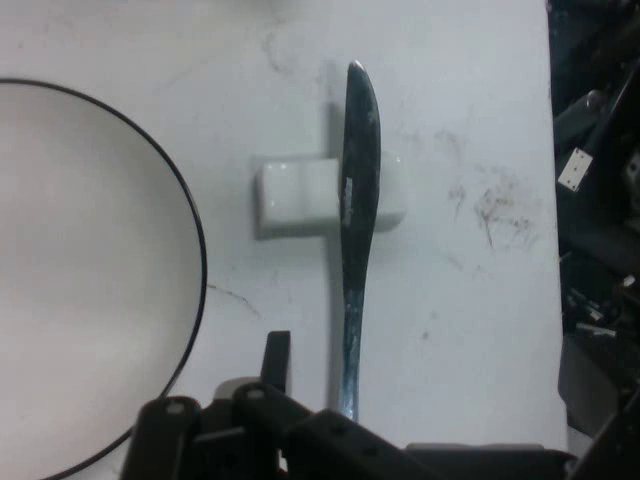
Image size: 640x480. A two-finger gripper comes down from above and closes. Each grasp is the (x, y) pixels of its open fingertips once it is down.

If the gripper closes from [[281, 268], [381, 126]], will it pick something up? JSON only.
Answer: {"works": false, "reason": "slips"}

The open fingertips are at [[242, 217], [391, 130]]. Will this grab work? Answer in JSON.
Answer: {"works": true}

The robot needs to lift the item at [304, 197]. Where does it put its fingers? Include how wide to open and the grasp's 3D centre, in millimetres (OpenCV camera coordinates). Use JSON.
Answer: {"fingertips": [[244, 201], [412, 168]], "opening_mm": 87, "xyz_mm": [5, -28, 303]}

